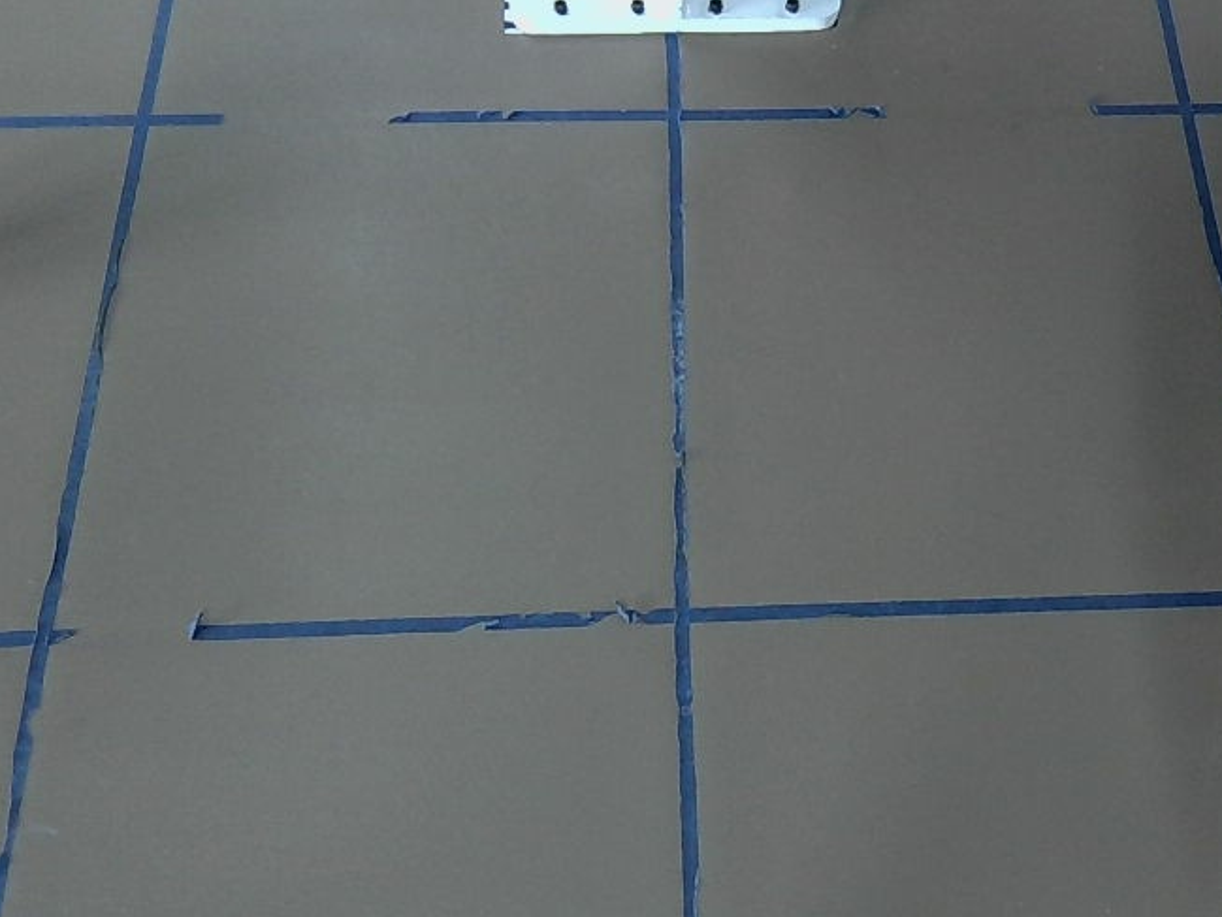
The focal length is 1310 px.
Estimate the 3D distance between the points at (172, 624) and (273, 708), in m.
0.087
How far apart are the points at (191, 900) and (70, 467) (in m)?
0.297
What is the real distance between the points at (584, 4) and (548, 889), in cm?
66.0
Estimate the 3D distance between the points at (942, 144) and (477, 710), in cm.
54.0
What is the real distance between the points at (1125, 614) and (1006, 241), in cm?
29.3
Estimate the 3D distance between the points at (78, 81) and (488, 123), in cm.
31.0
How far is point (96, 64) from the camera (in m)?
0.996
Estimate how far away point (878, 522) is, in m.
0.870
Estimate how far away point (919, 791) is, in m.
0.794
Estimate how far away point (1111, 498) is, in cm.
88.3
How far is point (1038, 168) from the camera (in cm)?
99.4
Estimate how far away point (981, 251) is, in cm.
96.3
